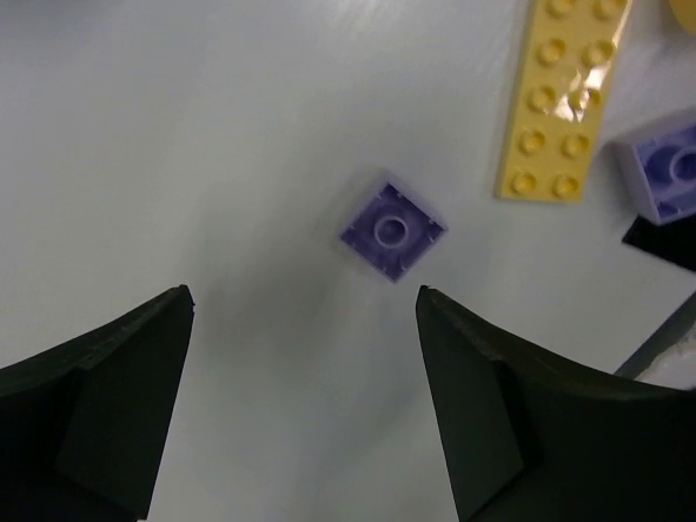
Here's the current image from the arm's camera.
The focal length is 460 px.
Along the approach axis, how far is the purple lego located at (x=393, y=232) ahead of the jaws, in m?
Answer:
0.036 metres
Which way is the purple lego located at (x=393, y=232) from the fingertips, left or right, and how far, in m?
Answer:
right 0.034 metres
